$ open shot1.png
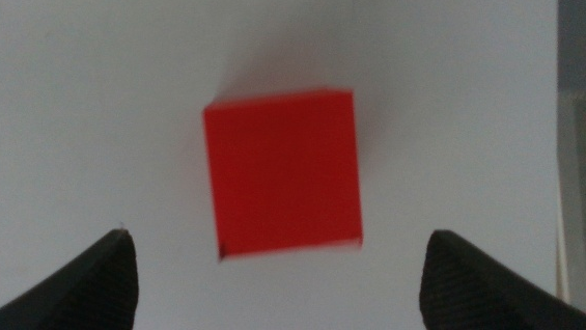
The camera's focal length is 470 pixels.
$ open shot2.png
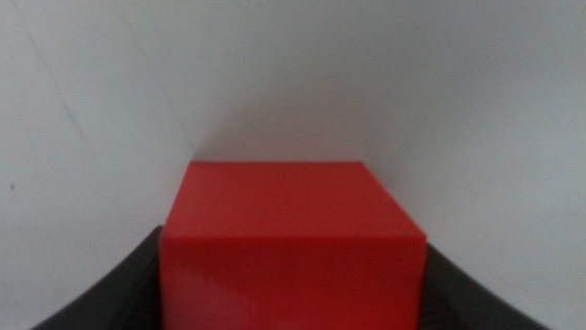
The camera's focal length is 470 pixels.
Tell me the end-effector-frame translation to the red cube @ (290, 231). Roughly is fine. Right: 0 centimetres, up: 2 centimetres and back: 2 centimetres
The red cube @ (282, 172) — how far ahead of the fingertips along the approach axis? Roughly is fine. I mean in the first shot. About 4 centimetres
